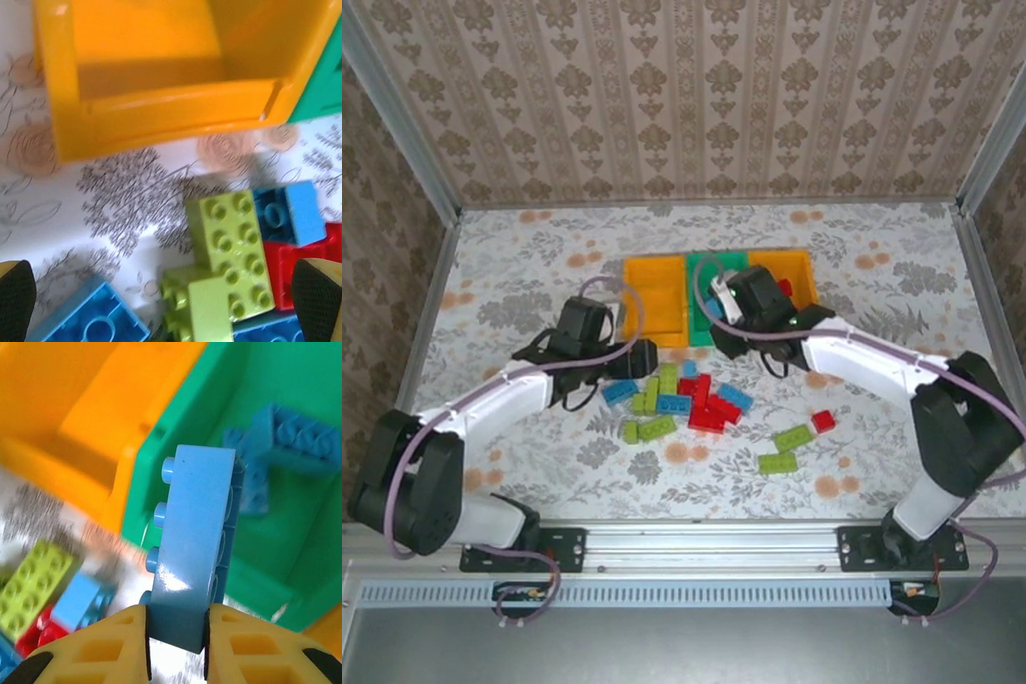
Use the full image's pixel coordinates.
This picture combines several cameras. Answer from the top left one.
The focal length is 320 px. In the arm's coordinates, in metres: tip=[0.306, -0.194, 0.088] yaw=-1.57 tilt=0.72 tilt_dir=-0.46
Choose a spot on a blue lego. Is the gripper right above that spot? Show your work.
Blue lego: pixel (87, 323)
Spot straight below the gripper: (108, 250)
Gap right in the picture ~ -0.014 m
Gap up in the picture ~ -0.027 m
Picture right, in the arm's axes = (cos(yaw), sin(yaw)) = (cos(-1.57), sin(-1.57)) = (0.001, -1.000)
Picture up, in the arm's axes = (-sin(yaw), cos(yaw)) = (1.000, 0.001)
Move = gap right * picture right + gap up * picture up = -0.014 * (0.001, -1.000) + (-0.027) * (1.000, 0.001) = (-0.027, 0.014) m
Goal = tip + move = (0.306, -0.194) + (-0.027, 0.014) = (0.279, -0.180) m
Distance to move = sqrt((-0.027)**2 + 0.014**2) = 0.030 m
Lined up (within 0.02 m)? 0.030 >= 0.02, so no
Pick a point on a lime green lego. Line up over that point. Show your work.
Lime green lego: pixel (233, 251)
Spot straight below the gripper: (108, 250)
Gap right in the picture ~ 0.059 m
Gap up in the picture ~ -0.002 m
Picture right, in the arm's axes = (cos(yaw), sin(yaw)) = (cos(-1.57), sin(-1.57)) = (0.001, -1.000)
Picture up, in the arm's axes = (-sin(yaw), cos(yaw)) = (1.000, 0.001)
Move = gap right * picture right + gap up * picture up = 0.059 * (0.001, -1.000) + (-0.002) * (1.000, 0.001) = (-0.002, -0.059) m
Goal = tip + move = (0.306, -0.194) + (-0.002, -0.059) = (0.304, -0.253) m
Distance to move = sqrt((-0.002)**2 + (-0.059)**2) = 0.059 m
Lined up to begin with (within 0.02 m)? 0.059 >= 0.02, so no
